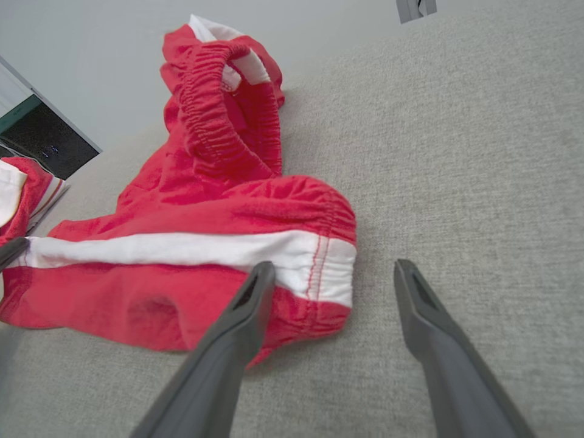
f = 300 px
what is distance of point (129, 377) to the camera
6.0 inches
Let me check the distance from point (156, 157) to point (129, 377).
6.1 inches
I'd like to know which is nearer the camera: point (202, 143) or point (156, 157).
point (202, 143)
